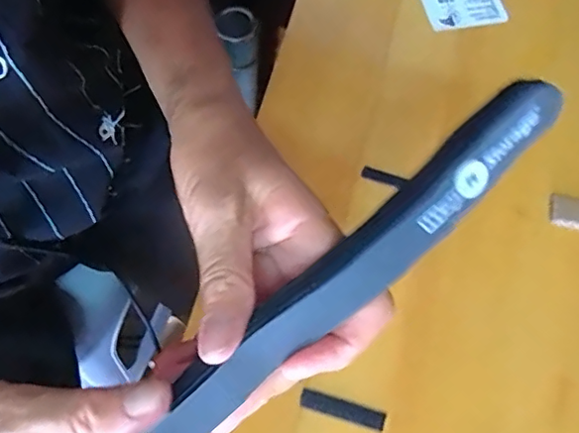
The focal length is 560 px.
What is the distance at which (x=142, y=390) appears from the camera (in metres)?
0.189

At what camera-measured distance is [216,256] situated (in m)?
0.210

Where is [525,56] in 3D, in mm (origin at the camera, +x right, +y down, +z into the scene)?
(176, -120, 430)

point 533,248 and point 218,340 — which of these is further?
point 533,248

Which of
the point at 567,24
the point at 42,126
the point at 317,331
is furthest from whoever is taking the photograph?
the point at 567,24

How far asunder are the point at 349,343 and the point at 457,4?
12.84 inches

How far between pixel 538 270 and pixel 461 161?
18.9 cm

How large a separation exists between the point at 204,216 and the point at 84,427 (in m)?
0.086

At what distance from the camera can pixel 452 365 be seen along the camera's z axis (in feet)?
1.076

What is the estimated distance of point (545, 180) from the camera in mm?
374

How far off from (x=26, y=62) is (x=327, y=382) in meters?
0.226

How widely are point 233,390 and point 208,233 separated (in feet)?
0.197

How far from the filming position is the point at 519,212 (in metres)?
0.362

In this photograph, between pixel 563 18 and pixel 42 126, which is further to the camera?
pixel 563 18

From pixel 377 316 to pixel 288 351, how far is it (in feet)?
0.116

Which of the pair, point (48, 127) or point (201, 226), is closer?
point (201, 226)

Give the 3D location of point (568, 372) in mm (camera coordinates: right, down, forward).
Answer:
(162, 91, 338)

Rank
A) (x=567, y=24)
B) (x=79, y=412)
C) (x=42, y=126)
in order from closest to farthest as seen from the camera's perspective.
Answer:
(x=79, y=412), (x=42, y=126), (x=567, y=24)

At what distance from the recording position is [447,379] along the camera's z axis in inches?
12.82

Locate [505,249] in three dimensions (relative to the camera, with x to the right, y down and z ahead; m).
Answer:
(0.132, 0.020, 0.355)

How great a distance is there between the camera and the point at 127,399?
7.44 inches

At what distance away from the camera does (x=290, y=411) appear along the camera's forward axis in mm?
307

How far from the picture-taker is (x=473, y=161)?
19.7 centimetres
